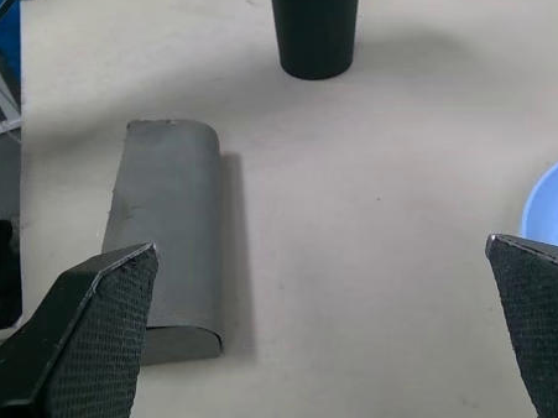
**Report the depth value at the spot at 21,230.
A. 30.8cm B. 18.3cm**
A

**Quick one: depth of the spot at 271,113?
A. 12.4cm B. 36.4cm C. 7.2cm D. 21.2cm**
B

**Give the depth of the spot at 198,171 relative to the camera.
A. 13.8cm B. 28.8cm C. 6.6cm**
B

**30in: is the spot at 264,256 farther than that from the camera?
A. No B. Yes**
A

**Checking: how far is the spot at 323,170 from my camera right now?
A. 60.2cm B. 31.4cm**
B

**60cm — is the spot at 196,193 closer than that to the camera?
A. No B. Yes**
B

